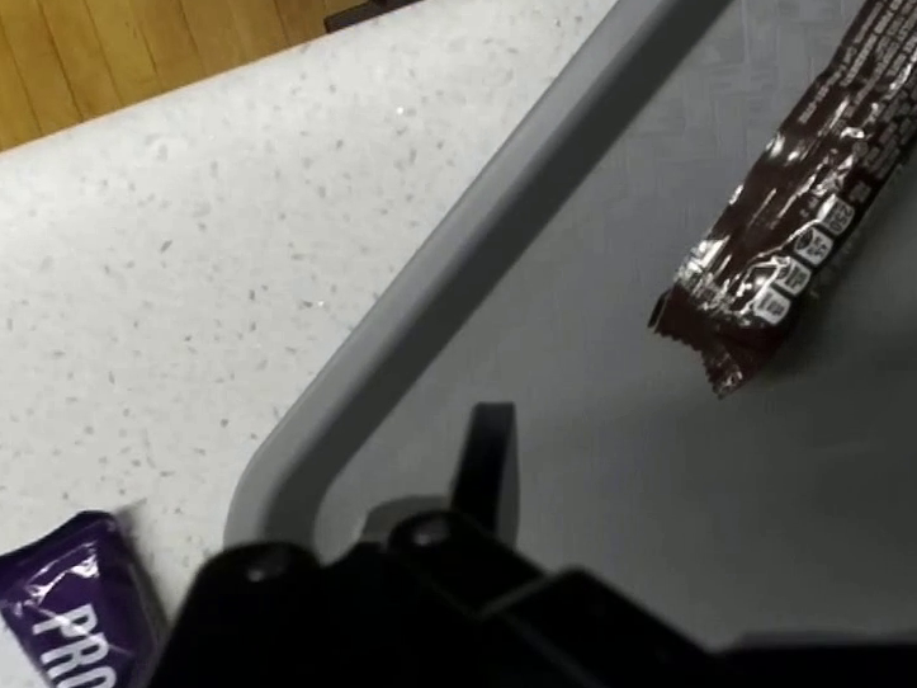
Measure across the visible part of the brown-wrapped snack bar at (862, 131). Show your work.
Actual size ≈ 2.8 cm
Edge pixels: (805, 92), (905, 160)
Size in pixels = √((905 − 805)² + (160 − 92)²) = 121 px
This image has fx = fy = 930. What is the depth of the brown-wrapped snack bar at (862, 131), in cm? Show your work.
Distance from the camera = focal length × actual size / size in pixels = 930 × 2.8 / 121 = 21.5 cm
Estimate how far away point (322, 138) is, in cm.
25.9
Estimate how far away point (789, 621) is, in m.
0.262
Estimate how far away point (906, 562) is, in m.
0.256
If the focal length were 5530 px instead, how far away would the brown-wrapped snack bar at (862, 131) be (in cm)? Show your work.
Distance from the camera = focal length × actual size / size in pixels = 5530 × 2.8 / 121 = 128.0 cm
